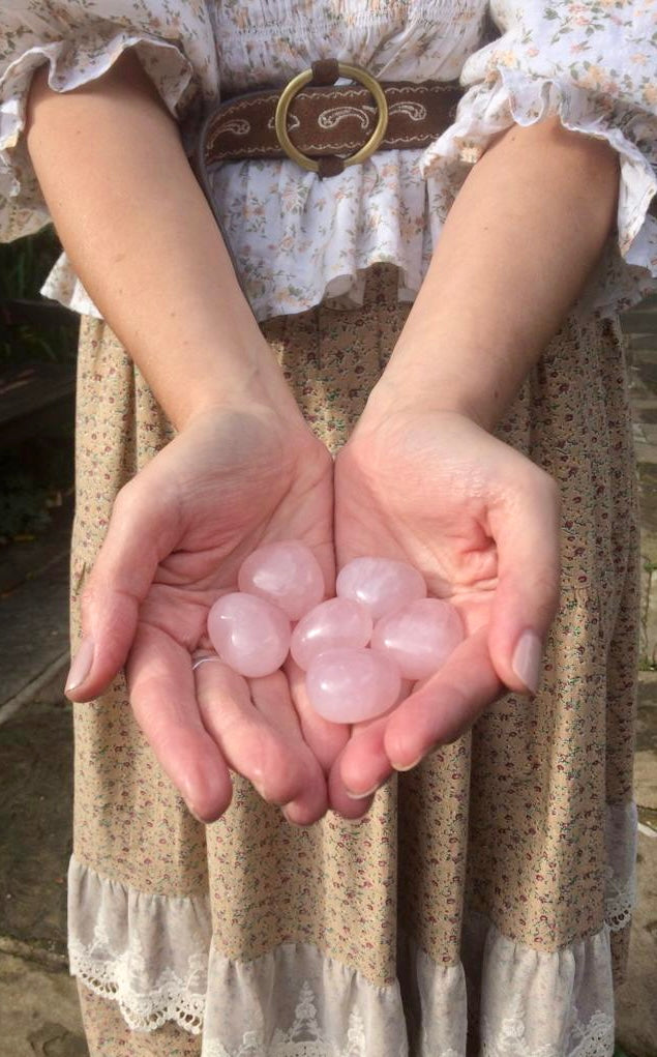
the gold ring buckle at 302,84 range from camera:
85.4 cm
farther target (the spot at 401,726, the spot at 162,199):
the spot at 162,199
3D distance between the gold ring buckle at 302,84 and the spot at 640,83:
18.7 cm
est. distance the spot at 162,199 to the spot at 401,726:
32.6 cm
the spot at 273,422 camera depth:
83.8 cm
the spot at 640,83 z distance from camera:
82.1 cm
